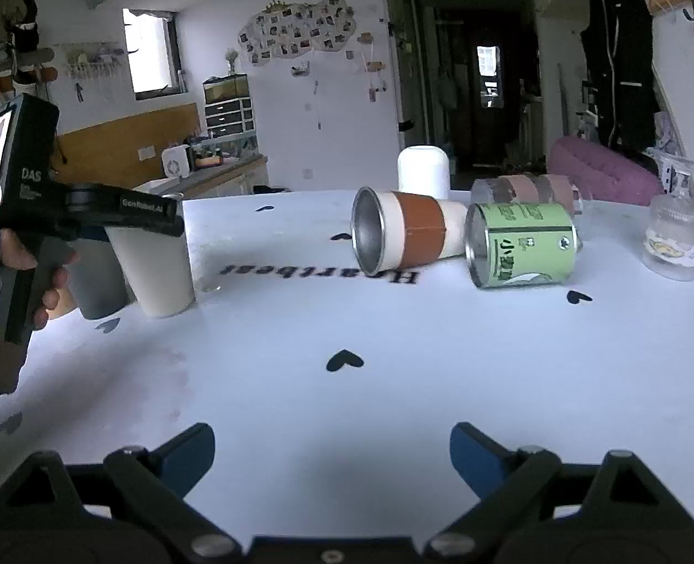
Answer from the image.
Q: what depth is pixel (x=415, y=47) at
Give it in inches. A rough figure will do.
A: I'd say 121 in.
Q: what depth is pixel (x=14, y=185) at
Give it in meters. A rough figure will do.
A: I'd estimate 0.16 m.
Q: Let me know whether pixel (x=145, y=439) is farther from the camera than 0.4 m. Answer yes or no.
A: no
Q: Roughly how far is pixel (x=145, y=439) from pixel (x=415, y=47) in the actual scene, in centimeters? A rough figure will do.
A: Just about 362 cm.
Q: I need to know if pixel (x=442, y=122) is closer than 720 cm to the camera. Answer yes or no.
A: yes
